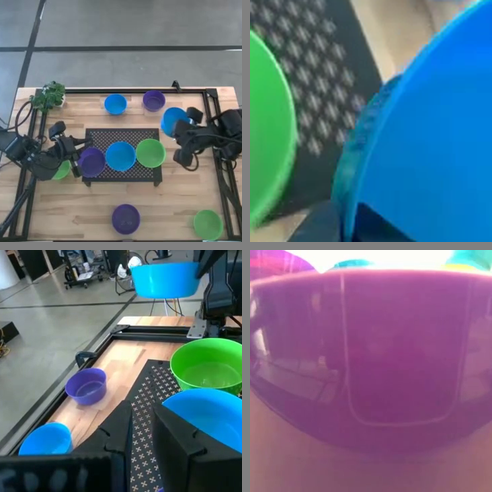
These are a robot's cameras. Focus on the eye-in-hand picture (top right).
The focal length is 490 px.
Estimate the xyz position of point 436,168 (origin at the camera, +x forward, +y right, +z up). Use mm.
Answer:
(141, 18, -13)

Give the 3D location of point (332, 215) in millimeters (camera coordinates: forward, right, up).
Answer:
(97, -8, -19)

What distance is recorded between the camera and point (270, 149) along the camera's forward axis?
22.7cm

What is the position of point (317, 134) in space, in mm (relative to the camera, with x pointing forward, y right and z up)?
(267, -30, -7)

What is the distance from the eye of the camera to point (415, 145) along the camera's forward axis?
136 mm

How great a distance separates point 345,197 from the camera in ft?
0.327

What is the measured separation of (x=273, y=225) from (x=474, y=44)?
0.295 m

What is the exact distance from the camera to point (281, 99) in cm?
22.1

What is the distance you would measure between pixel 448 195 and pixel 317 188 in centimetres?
12.5

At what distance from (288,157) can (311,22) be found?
0.106 metres

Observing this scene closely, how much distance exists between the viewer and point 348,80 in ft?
0.924

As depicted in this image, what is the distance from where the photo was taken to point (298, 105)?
10.57 inches

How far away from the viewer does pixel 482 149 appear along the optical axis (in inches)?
5.83

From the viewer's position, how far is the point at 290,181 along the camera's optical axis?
25.4 centimetres

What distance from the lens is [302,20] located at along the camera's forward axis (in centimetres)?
28.4

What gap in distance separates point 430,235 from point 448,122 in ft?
0.105
